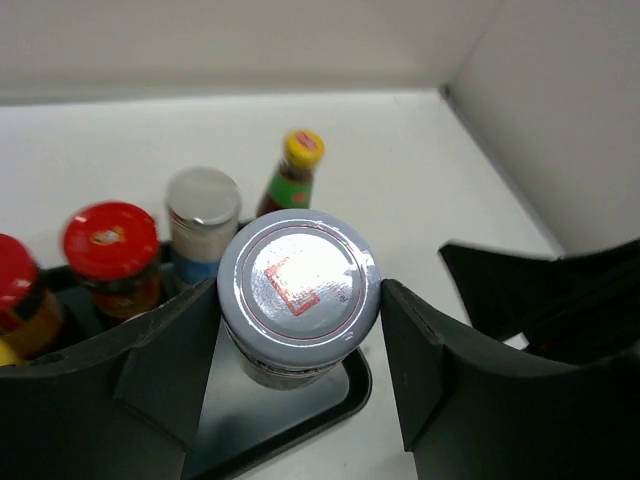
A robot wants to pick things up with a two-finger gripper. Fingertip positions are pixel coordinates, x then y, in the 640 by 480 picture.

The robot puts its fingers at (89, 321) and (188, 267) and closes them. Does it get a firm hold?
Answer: No

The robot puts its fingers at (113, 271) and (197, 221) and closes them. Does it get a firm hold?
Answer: No

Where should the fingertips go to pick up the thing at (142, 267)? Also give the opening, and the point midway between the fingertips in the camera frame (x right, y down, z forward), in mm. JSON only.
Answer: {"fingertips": [[54, 272], [172, 241]], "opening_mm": 88, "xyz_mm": [-156, 9, 309]}

